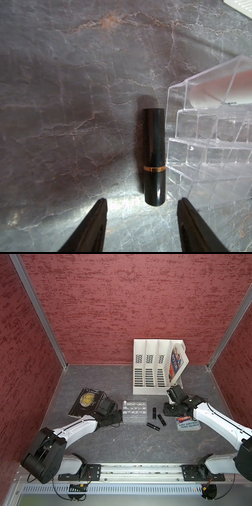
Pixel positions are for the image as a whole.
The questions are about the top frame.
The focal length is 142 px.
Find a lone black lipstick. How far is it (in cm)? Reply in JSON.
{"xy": [154, 156], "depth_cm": 11.9}
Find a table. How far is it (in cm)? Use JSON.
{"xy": [40, 108], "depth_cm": 10.2}
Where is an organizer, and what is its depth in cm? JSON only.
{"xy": [226, 152], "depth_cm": 17.3}
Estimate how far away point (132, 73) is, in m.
0.127
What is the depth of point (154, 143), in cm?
11.9
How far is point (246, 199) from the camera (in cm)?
19.5
